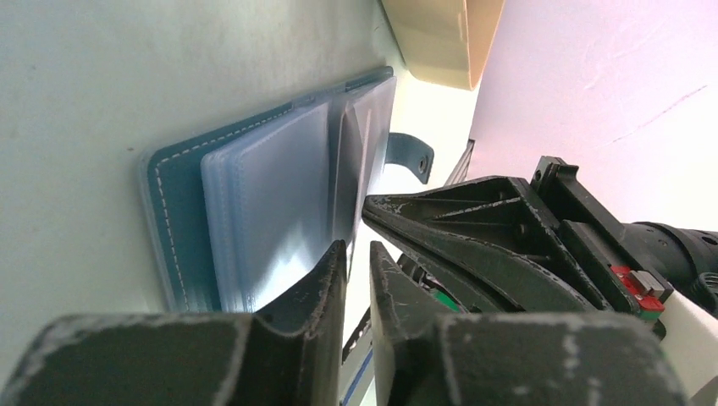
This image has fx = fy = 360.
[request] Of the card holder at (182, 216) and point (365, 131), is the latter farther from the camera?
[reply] yes
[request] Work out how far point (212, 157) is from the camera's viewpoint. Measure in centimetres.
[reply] 9.2 centimetres
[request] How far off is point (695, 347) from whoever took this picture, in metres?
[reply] 0.112 metres
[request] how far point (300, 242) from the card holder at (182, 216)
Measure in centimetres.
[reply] 6.0 centimetres
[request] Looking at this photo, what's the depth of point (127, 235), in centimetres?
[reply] 8.6 centimetres
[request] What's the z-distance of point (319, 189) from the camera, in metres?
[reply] 0.155 metres
